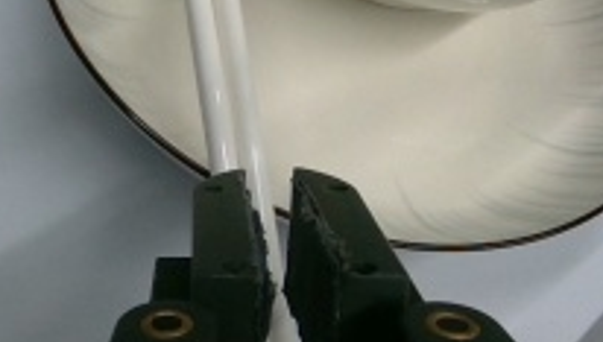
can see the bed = No.
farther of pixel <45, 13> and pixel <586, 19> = Pixel <586, 19>.
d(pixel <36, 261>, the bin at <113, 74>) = Not in the image.
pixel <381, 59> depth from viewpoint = 7.6 inches.
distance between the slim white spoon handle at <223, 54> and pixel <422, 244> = 2.4 inches.
